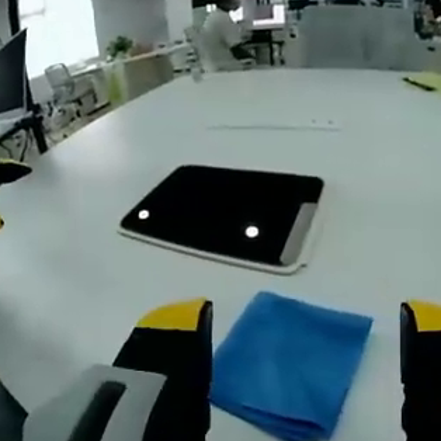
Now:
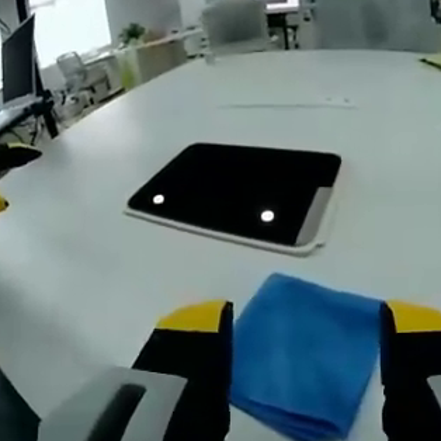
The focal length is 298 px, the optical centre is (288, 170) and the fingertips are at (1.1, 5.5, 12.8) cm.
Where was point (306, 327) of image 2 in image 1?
[292, 340]
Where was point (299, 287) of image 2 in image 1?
[285, 304]
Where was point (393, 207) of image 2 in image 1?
[374, 227]
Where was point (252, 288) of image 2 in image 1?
[239, 305]
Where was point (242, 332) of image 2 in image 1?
[231, 344]
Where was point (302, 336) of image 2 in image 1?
[288, 348]
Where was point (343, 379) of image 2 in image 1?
[327, 386]
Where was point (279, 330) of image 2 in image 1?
[267, 343]
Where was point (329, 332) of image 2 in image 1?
[313, 344]
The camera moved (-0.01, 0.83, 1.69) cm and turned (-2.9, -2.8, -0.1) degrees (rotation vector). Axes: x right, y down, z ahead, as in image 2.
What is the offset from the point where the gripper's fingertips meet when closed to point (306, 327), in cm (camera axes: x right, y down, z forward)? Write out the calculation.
In image 1: (292, 340)
Lens distortion: too large to triangulate
Depth by eye ~ 17.1 cm
Right of the camera ~ 1.2 cm
Down from the camera ~ 10.0 cm
Offset = (right, down, depth) - fingertips = (1.2, 10.0, 17.1) - (1.1, 5.5, 12.8) = (0.1, 4.5, 4.3) cm
Between the fingers? no
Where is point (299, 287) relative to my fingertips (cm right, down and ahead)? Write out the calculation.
In image 1: (285, 304)
Lens distortion: too large to triangulate
Depth by eye ~ 20.0 cm
Right of the camera ~ 0.8 cm
Down from the camera ~ 8.3 cm
Offset = (right, down, depth) - fingertips = (0.8, 8.3, 20.0) - (1.1, 5.5, 12.8) = (-0.3, 2.8, 7.2) cm
Between the fingers? no
